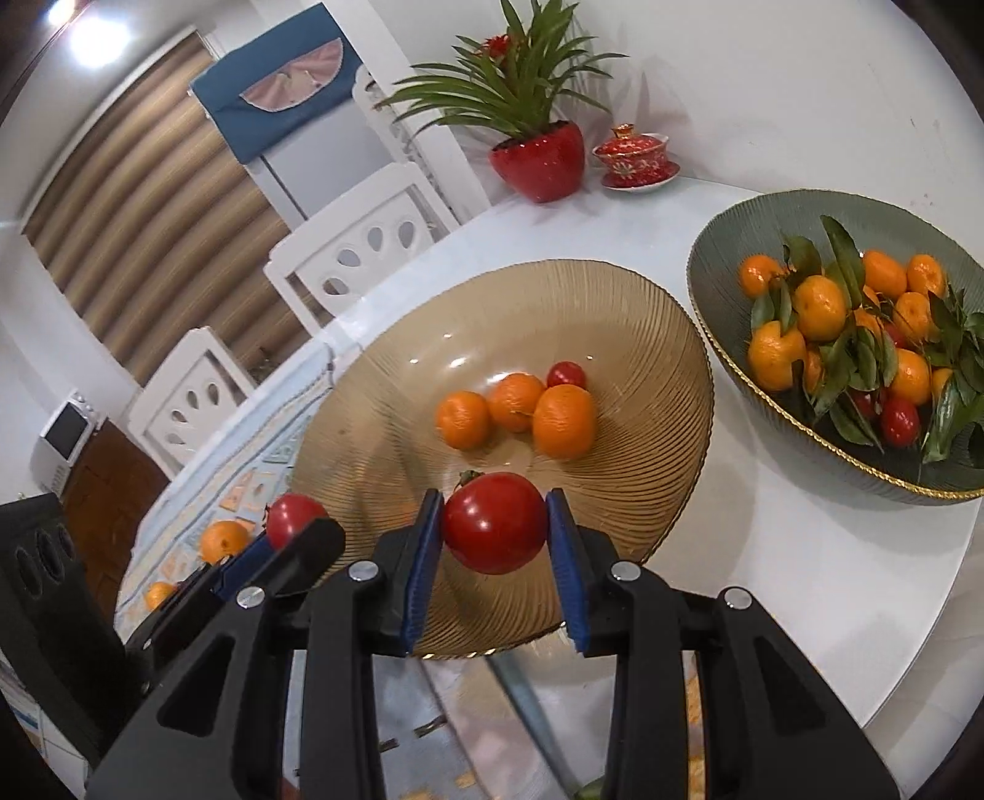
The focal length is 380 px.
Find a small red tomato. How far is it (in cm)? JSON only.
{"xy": [566, 373], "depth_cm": 24.9}
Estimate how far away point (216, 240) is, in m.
1.315
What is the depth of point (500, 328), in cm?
30.7
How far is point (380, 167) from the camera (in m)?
0.963
